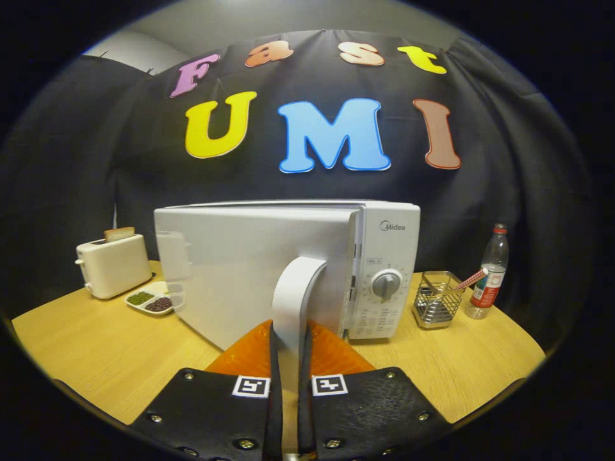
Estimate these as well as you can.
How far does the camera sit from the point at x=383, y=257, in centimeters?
Around 24.5 centimeters
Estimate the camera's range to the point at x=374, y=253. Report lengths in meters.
Around 0.246 meters
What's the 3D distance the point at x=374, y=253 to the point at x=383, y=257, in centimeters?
Around 1.3 centimeters
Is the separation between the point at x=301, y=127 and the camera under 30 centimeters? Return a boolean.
False
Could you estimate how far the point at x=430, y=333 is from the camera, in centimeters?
Around 28.8 centimeters
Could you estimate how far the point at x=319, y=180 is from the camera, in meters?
Around 0.591 meters
